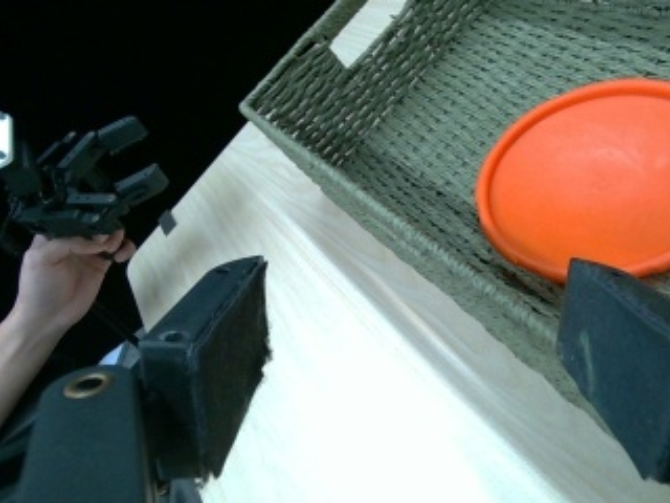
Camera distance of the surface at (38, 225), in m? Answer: I'd say 0.430 m.
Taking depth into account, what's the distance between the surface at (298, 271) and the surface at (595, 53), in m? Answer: ~0.301 m
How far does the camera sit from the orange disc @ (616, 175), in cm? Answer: It's about 26.5 cm away.
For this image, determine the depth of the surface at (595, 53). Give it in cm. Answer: Depth: 33.0 cm.
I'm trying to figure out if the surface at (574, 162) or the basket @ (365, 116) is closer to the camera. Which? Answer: The surface at (574, 162) sits closer.
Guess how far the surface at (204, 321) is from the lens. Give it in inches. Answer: 2.9 in, roughly.
